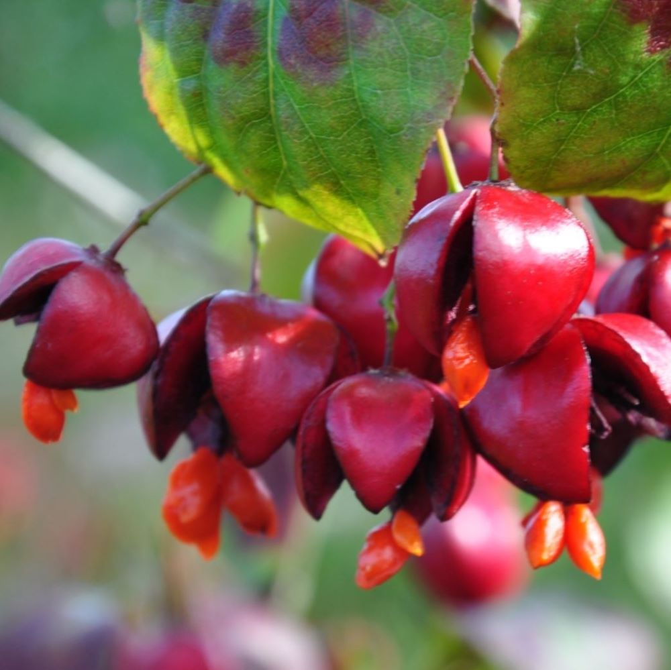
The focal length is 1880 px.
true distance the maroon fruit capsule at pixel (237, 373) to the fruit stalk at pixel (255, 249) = 0.02 meters
